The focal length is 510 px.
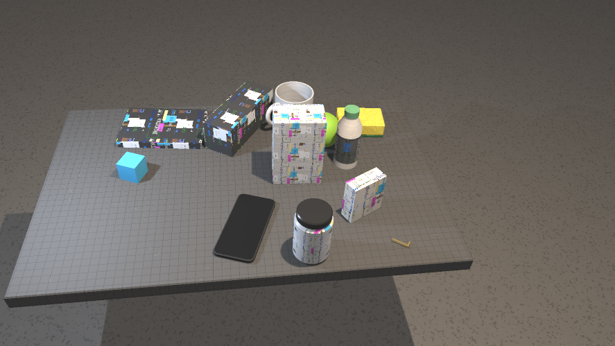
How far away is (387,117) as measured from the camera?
1.223m

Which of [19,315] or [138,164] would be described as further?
[19,315]

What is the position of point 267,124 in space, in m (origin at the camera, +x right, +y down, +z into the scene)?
(-0.092, -0.112, 1.178)

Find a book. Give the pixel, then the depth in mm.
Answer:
(162, 128), 1119 mm

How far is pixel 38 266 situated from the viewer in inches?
33.67

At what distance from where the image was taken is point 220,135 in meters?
1.059

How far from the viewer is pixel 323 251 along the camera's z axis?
0.869 meters

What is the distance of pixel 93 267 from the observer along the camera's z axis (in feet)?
2.822

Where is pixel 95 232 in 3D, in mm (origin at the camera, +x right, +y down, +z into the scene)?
(-382, 107, 915)

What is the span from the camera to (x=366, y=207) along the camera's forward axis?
3.167 feet

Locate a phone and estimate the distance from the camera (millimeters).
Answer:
[245, 228], 931 millimeters

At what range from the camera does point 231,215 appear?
3.122 feet

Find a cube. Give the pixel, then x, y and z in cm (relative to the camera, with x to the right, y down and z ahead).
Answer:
[132, 167], at (-34.1, -1.1, 98.8)

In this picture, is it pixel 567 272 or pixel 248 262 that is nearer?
pixel 248 262

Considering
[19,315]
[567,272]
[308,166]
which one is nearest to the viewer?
[308,166]

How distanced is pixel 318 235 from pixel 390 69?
1938 millimetres

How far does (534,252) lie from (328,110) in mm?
1007

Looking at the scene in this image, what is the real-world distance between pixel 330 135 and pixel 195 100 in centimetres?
138.6

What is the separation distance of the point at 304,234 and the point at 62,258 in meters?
0.418

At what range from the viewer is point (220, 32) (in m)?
2.807

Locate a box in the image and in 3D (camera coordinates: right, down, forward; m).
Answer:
(237, 118), at (-0.148, -0.114, 1.070)
